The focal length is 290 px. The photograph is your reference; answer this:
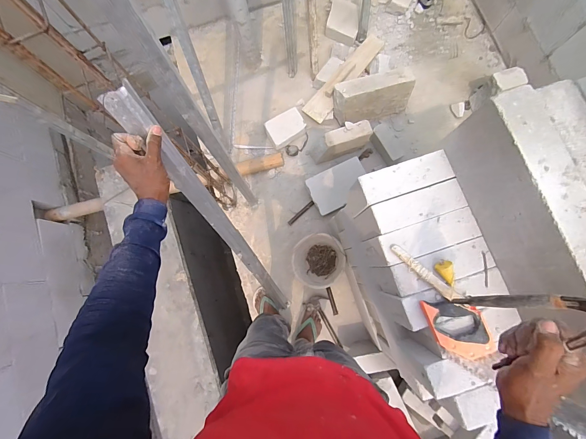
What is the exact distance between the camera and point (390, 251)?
67.1 cm

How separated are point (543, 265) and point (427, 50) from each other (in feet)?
4.656

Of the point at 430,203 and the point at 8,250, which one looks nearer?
the point at 430,203

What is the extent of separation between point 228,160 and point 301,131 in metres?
0.684

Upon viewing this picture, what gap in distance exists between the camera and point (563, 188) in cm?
48.4

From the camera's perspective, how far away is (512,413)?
36.7cm

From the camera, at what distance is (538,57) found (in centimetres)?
134.3

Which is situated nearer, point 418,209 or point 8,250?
point 418,209

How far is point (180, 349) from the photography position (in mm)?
1274

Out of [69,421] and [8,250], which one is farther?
[8,250]

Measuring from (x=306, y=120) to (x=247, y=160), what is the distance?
37.4cm

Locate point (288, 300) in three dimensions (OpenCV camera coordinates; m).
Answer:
(-0.023, 0.389, 1.381)

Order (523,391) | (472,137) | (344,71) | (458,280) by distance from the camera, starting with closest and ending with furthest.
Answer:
(523,391) → (472,137) → (458,280) → (344,71)

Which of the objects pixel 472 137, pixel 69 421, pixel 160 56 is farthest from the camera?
pixel 472 137

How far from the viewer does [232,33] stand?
1.537 metres

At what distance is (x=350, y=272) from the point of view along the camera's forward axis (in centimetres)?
127.5

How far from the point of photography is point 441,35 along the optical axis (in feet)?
5.078

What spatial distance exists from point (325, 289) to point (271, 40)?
1406 mm

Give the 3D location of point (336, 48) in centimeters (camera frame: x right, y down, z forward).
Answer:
(22.9, -89.6, 150.8)

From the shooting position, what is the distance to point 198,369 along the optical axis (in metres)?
1.274

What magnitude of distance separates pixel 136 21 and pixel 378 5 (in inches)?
64.62

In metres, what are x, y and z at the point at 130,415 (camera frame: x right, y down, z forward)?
(-0.166, 0.199, 0.290)

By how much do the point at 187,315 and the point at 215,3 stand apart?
160.7cm
